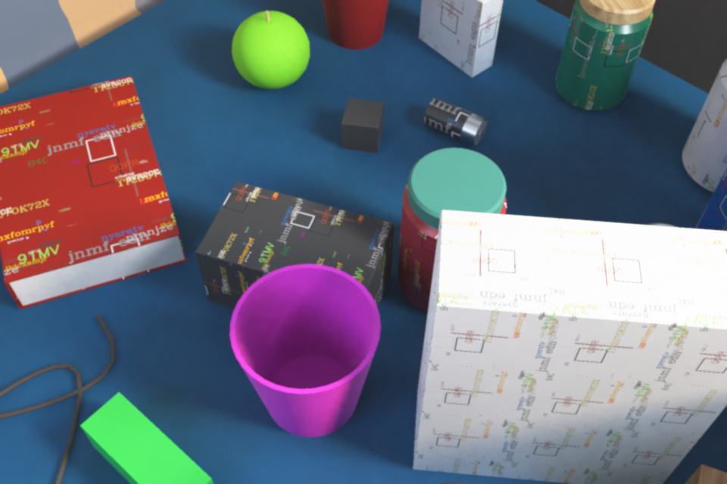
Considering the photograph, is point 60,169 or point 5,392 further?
point 60,169

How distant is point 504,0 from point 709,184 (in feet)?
0.97

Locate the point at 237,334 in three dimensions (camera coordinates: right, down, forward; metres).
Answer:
(-0.077, 0.057, 0.507)

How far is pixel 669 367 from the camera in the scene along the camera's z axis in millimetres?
410

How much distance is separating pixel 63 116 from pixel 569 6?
664mm

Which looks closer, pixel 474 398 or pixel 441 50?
pixel 474 398

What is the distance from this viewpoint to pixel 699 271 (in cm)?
39.6

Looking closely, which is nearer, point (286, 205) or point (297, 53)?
point (286, 205)

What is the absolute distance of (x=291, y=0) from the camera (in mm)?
843

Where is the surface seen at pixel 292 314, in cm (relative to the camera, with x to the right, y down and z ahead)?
(-4.8, 4.9, 55.9)

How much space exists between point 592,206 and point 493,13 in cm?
19.3

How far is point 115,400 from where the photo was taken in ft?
1.76

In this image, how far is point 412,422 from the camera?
0.57 meters

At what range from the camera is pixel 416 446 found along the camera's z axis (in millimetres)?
516

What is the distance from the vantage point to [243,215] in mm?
593

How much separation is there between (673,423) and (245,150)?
41.9cm

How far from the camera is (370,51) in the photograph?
797 millimetres
